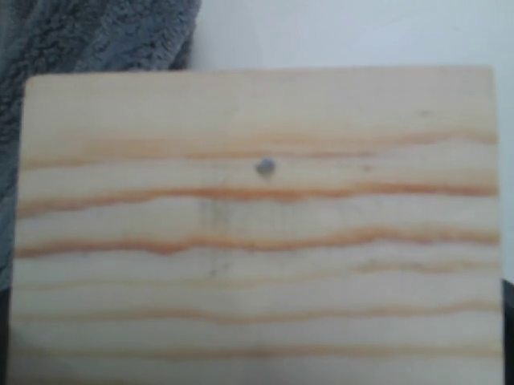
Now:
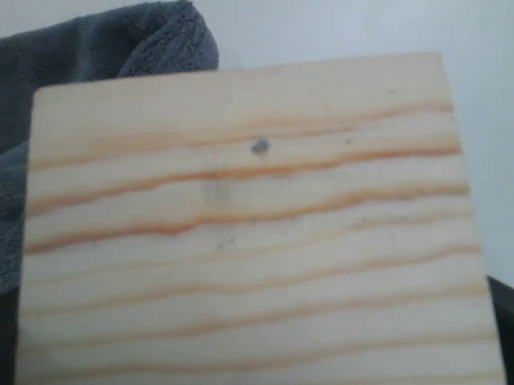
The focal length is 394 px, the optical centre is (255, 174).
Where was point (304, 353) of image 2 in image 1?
out of view
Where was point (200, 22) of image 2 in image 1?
out of view
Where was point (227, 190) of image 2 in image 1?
moved
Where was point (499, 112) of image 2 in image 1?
out of view
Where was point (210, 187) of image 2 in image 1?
moved
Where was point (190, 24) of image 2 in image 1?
out of view
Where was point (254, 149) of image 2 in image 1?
moved
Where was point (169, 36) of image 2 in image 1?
out of view
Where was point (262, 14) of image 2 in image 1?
out of view
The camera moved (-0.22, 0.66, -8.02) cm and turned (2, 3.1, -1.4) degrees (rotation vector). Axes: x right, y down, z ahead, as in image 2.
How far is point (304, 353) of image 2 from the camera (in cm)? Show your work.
In image 1: out of view, so can't triangulate
Estimated depth ≈ 6.2 cm
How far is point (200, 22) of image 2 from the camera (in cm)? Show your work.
In image 1: out of view, so can't triangulate
Estimated depth ≈ 19.8 cm
